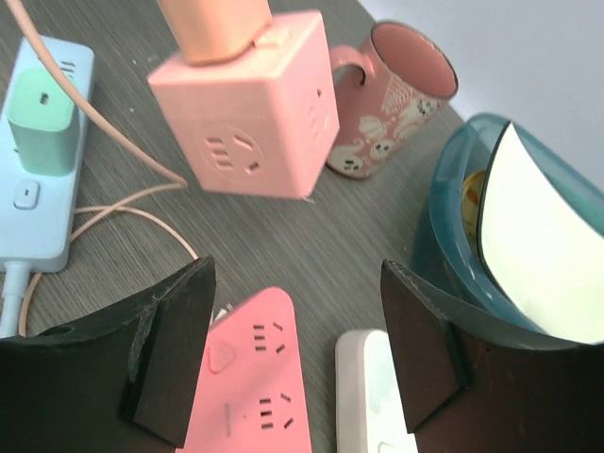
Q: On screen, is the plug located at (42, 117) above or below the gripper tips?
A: above
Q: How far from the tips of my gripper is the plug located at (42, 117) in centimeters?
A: 15.7 cm
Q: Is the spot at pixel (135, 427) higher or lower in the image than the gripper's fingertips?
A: lower
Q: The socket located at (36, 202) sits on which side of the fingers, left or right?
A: left
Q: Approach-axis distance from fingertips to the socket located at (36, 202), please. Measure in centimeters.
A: 6.1 cm
